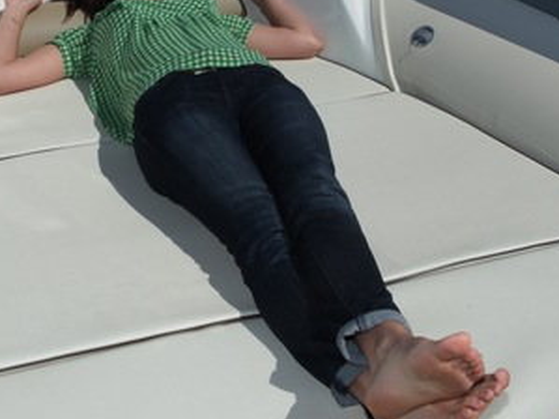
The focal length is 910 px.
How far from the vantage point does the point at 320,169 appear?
1.66 m

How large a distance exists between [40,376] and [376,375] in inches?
20.9

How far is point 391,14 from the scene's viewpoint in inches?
96.7

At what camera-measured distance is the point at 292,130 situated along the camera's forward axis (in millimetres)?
1750

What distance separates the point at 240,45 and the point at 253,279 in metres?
0.73

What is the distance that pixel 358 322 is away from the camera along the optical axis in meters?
1.36

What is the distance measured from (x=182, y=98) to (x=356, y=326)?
0.69 metres

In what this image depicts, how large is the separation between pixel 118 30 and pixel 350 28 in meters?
0.70

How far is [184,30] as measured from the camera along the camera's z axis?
207 centimetres

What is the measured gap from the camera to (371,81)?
8.13 ft

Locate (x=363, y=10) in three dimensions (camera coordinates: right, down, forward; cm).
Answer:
(23, -56, 252)

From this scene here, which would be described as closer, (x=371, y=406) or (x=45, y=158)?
(x=371, y=406)

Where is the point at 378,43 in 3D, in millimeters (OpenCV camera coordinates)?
(271, -458, 2495)

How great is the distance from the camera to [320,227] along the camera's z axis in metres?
1.52

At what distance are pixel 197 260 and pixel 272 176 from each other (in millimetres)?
213

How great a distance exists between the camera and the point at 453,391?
1.24m

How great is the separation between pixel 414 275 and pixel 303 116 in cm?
38

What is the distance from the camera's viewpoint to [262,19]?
2.73 m

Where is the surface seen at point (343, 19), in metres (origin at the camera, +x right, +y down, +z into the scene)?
(0.18, -0.53, 2.53)
